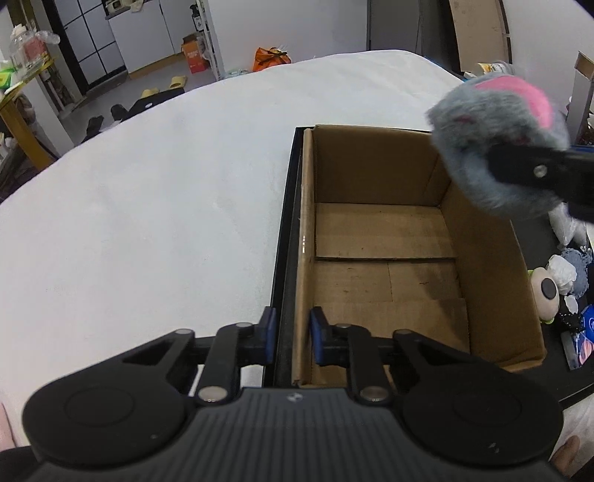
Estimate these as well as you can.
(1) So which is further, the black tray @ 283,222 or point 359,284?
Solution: black tray @ 283,222
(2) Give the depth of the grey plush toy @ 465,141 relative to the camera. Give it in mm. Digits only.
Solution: 110
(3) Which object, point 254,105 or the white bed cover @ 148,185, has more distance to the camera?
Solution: point 254,105
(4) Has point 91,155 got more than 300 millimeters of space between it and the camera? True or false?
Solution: True
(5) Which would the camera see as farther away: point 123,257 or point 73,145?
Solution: point 73,145
